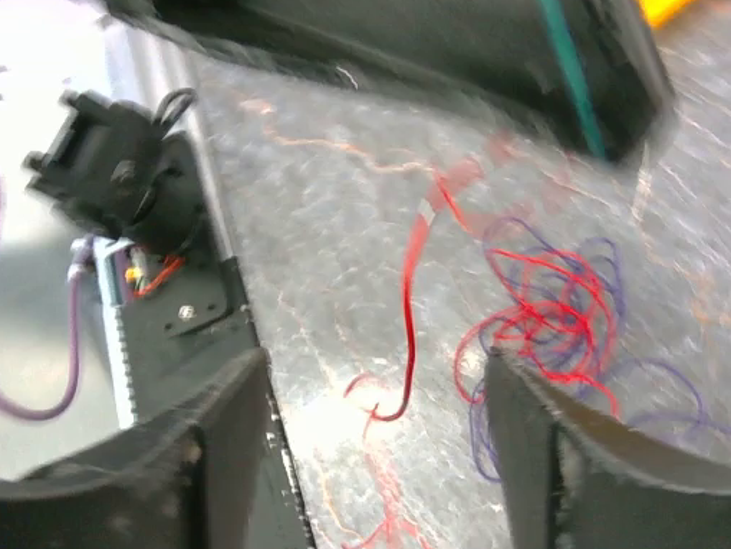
The z-distance from the camera to pixel [657, 469] is 7.1 cm.
The z-distance from the camera to pixel [28, 500] is 5.3 cm.
The z-distance from the camera to pixel [434, 416] is 38.5 cm.
The z-distance from the camera to pixel [63, 360] is 49.3 cm.
The z-distance from the camera to pixel [188, 533] is 8.8 cm.
The z-distance from the camera to pixel [246, 381] is 12.5 cm.
